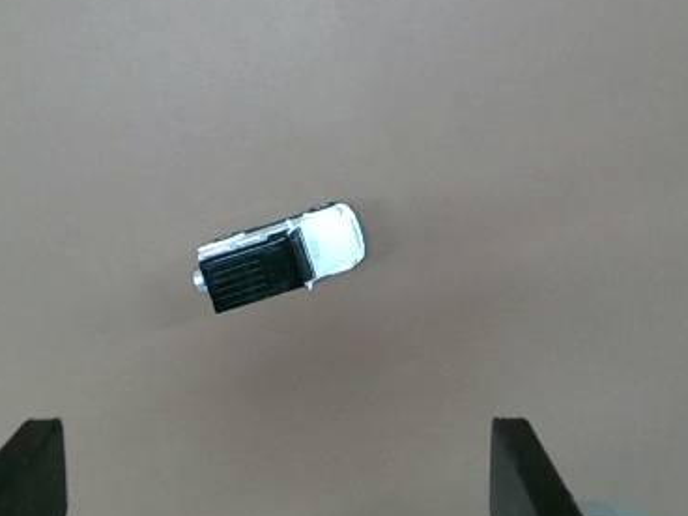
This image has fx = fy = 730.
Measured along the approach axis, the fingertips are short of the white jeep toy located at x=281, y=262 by 36.5cm.
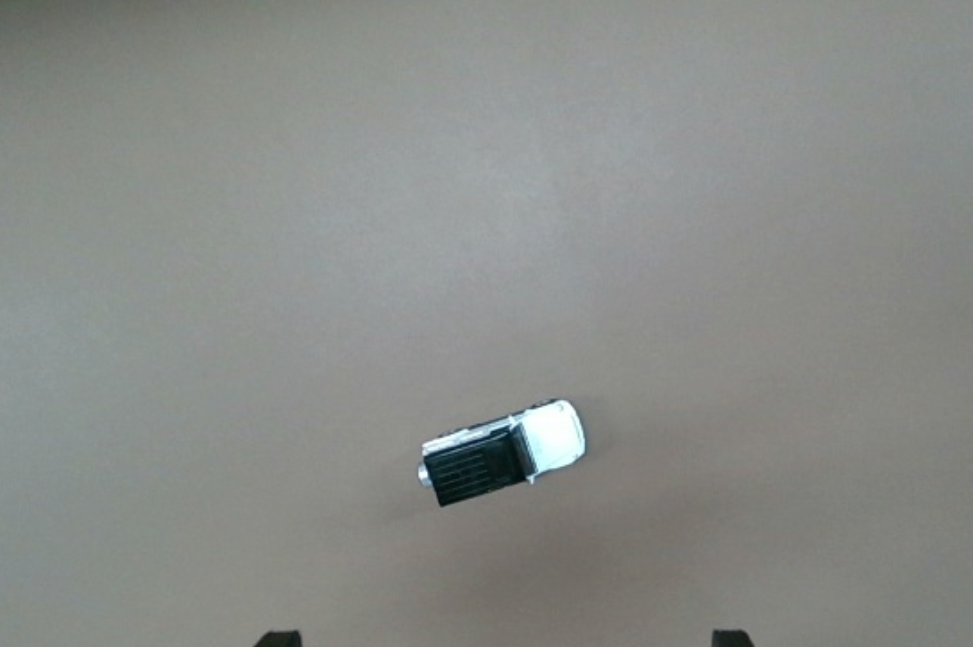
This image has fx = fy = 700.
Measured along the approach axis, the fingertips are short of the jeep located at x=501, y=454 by 35.6cm.
